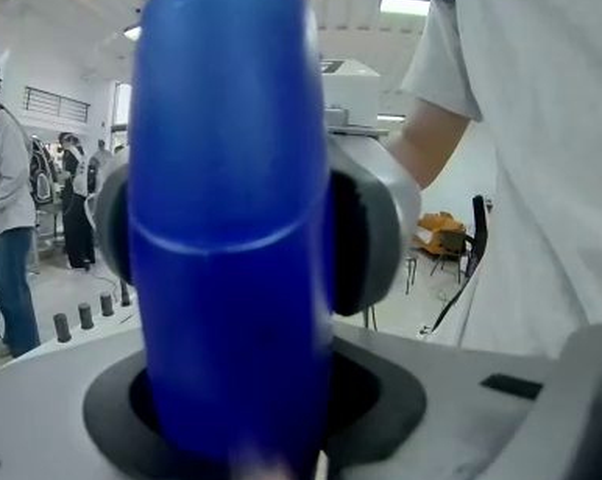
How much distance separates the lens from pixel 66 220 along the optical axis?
1807 millimetres

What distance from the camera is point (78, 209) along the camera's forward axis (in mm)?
1841

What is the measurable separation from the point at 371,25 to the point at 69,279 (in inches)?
170.31

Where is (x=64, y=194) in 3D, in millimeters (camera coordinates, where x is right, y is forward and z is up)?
(-2560, 1757, 417)

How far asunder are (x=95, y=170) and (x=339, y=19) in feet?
10.59

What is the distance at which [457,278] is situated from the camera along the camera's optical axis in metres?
3.32

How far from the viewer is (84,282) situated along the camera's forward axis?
1797 millimetres

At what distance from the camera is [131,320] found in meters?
0.79

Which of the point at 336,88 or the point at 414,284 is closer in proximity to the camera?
the point at 336,88

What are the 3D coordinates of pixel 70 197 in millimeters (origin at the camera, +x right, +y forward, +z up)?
(-2477, 1790, 384)

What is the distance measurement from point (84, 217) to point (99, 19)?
2.35 meters

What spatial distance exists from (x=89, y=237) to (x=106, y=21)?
2.60m

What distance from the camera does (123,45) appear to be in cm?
191.9

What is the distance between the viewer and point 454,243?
3360mm

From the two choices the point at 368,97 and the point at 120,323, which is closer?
the point at 368,97

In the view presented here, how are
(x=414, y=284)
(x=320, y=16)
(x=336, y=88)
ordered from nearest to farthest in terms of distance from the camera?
(x=336, y=88)
(x=320, y=16)
(x=414, y=284)

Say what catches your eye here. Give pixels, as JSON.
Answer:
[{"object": "blue cap", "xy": [223, 208]}]

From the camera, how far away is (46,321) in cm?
114.3
